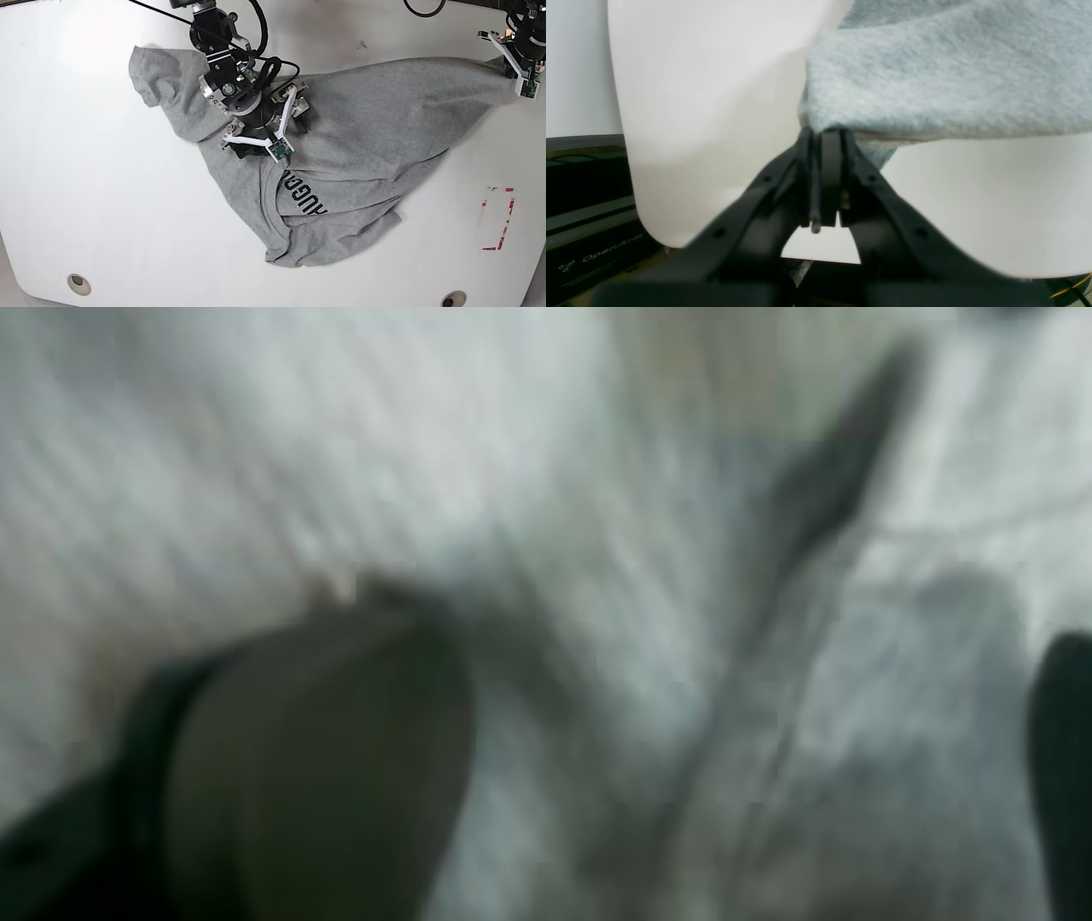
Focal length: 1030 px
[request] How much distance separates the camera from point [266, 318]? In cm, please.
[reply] about 14.1 centimetres
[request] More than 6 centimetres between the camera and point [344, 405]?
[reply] yes
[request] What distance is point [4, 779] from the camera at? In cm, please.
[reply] about 11.5 centimetres
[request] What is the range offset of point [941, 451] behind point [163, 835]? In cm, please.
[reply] about 5.8 centimetres
